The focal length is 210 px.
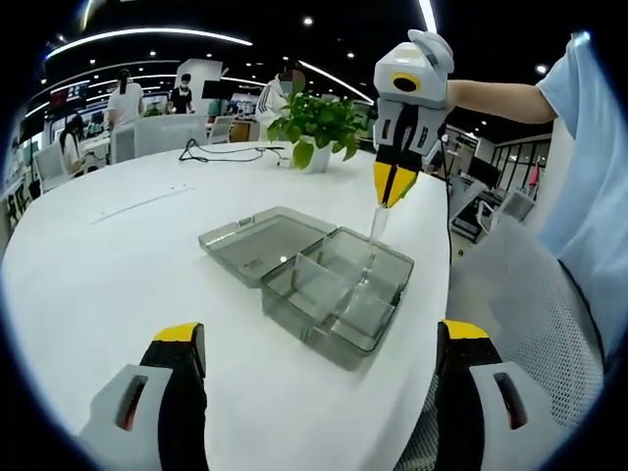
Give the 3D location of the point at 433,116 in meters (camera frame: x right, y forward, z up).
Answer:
(0.123, 0.171, 0.127)

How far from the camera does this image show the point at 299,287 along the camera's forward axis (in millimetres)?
234

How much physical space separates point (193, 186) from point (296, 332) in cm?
43.5

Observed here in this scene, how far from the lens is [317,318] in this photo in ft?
0.672

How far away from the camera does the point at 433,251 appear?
1.273 ft

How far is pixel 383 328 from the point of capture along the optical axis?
0.159m

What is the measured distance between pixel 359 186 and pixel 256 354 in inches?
24.18

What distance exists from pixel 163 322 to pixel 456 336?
0.238 metres

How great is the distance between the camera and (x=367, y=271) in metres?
0.287

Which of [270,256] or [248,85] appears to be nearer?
[270,256]

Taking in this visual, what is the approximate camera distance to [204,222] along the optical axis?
31.6 cm

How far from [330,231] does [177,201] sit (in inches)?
12.83

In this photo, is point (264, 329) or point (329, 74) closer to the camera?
point (264, 329)

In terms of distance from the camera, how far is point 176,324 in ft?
0.505

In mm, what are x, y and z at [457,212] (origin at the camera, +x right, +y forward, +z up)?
(866, 1081, 138)

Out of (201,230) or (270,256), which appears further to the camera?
(201,230)

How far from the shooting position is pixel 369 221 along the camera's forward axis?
44.8 cm
